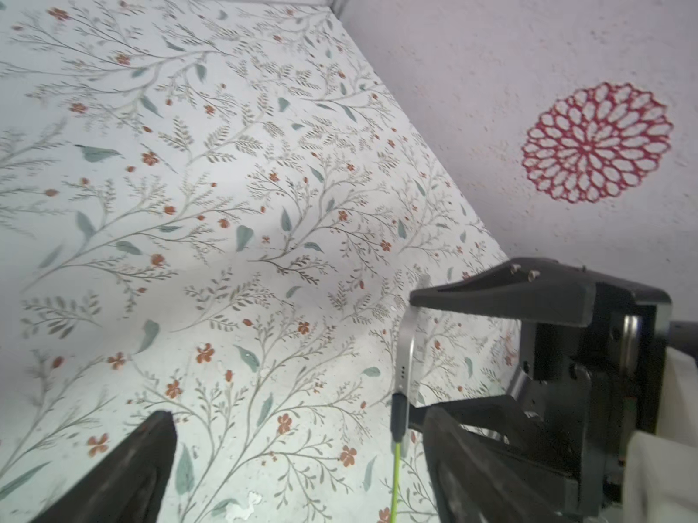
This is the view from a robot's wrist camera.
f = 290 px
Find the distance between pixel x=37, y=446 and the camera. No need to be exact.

Roughly 17 cm from the viewpoint.

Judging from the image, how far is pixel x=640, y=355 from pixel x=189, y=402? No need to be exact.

roughly 28 cm

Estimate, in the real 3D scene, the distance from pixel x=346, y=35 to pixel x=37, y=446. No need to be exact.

Looks like 69 cm.

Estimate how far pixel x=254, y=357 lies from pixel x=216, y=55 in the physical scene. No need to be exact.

Roughly 38 cm in a straight line.

